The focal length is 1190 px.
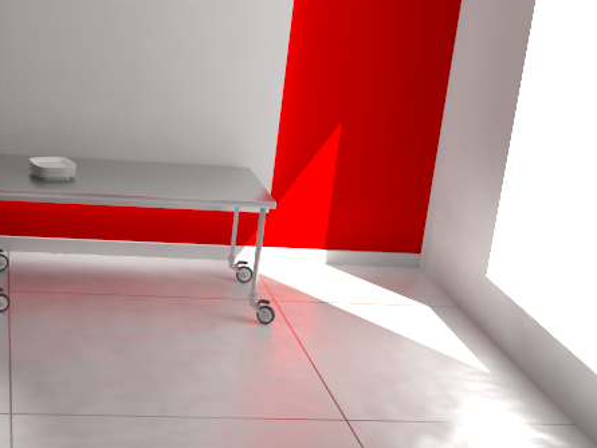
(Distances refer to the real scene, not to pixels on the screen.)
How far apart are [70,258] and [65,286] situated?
1.63 feet

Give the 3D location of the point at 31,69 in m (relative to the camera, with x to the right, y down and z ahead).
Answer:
(-1.47, -0.86, 6.47)

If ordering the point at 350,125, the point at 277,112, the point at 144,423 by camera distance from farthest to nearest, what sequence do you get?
1. the point at 350,125
2. the point at 277,112
3. the point at 144,423

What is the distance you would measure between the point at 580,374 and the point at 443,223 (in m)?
1.89

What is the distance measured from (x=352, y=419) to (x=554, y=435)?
93 centimetres

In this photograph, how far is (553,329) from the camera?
19.8 feet

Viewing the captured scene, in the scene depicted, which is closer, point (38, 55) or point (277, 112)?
point (38, 55)

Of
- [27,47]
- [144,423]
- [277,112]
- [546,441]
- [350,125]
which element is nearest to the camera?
[144,423]

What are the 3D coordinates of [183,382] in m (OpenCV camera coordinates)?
(-0.54, 0.75, 5.56)

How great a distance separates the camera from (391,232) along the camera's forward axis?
761 cm

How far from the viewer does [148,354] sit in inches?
229

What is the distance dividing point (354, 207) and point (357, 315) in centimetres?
100

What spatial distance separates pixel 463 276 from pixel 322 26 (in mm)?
1688

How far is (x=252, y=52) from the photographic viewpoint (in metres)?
6.74

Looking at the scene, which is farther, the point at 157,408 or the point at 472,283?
the point at 472,283

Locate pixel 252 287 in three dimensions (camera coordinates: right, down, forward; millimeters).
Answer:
(-246, 342, 6392)

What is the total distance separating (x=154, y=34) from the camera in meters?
6.58

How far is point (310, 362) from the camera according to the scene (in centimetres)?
599

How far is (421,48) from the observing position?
729cm

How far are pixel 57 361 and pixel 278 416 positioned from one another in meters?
1.11

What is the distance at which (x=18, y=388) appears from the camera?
17.3 ft

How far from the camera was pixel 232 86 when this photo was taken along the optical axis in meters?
6.78
